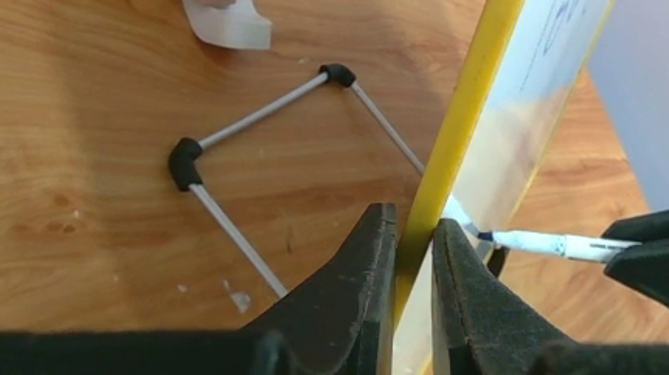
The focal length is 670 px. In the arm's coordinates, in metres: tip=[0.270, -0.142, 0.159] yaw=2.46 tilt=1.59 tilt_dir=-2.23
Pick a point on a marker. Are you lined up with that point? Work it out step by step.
Marker: pixel (581, 248)
Where the gripper would land if it went straight down: (413, 226)
Gap right in the image ≈ 0.116 m
Gap up in the image ≈ 0.060 m (measured parallel to the ground, though from here the point appears below the landing spot)
Image right, in the arm's axes = (cos(yaw), sin(yaw)) = (cos(2.46), sin(2.46)) = (-0.777, 0.630)
Image up, in the arm's axes = (-sin(yaw), cos(yaw)) = (-0.630, -0.777)
Move = gap right × image right + gap up × image up = 0.116 × (-0.777, 0.630) + 0.060 × (-0.630, -0.777) = (-0.128, 0.026) m
New position = tip + move = (0.270, -0.142) + (-0.128, 0.026) = (0.142, -0.116) m
Distance to move = √((-0.128)² + 0.026²) = 0.131 m
Lined up (within 0.02 m)? 0.131 ≥ 0.02, so no
